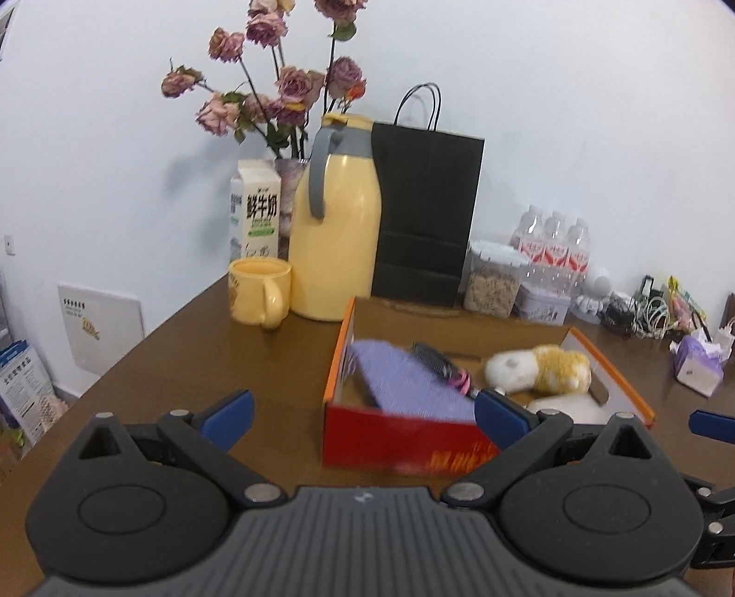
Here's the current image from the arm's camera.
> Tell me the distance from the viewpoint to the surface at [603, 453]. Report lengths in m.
0.064
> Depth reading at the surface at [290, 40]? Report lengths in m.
0.596
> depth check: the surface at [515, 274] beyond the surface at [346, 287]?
yes
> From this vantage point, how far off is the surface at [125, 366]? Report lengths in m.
0.343
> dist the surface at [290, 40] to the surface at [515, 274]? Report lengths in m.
0.690
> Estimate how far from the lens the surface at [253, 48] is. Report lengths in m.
0.604
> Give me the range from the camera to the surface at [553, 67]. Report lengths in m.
0.572
